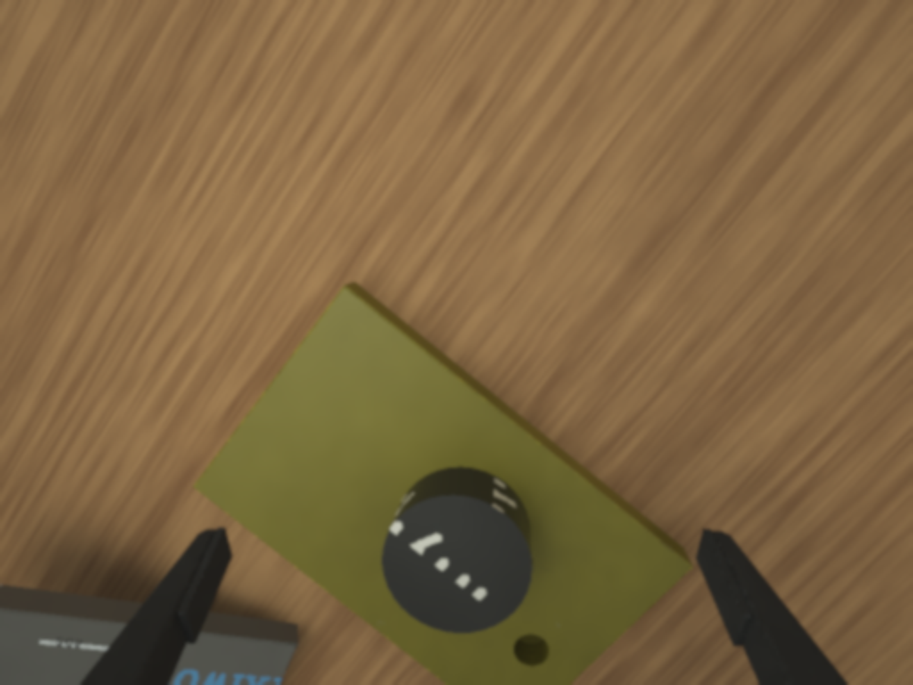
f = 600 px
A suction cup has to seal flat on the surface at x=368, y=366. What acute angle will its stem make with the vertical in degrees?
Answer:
About 0°.
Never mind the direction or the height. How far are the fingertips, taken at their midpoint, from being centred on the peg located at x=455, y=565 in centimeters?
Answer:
About 2 centimeters.
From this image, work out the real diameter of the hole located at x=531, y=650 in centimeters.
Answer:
About 1 centimeter.
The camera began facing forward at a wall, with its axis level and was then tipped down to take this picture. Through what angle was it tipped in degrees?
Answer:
About 78°.
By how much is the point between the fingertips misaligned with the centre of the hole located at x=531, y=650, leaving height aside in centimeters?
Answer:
About 5 centimeters.
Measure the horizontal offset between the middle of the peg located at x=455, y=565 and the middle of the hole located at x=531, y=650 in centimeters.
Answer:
About 4 centimeters.
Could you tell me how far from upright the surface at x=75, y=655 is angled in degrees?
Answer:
About 66°.
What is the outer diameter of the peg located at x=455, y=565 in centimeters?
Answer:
About 3 centimeters.
